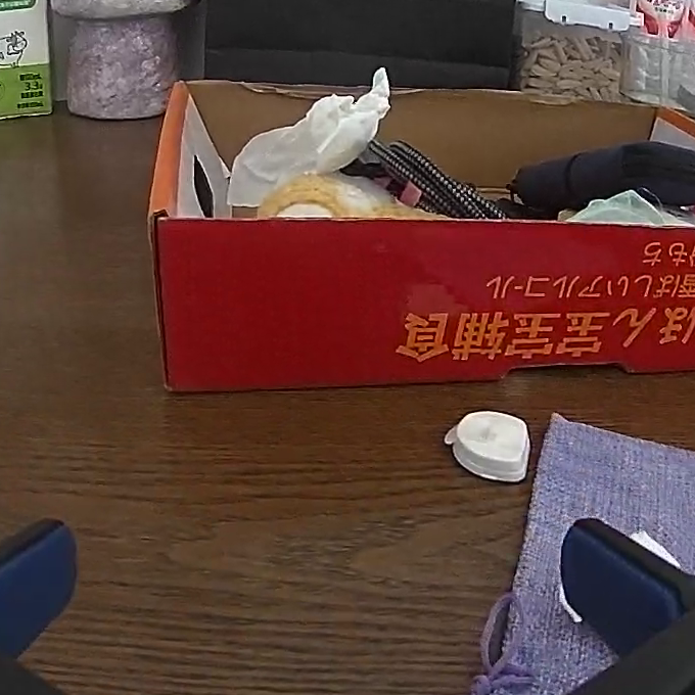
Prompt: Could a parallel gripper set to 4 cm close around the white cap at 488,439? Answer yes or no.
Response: Yes.

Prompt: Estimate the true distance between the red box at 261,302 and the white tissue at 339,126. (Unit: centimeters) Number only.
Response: 9.7

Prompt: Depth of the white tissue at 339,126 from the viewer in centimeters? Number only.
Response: 31.6

